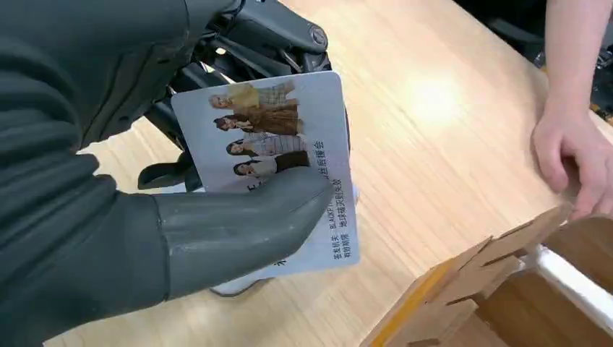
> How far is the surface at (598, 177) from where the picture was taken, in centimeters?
32cm
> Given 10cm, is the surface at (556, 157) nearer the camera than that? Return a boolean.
false
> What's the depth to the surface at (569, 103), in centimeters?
36cm
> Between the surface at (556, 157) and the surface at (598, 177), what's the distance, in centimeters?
4cm
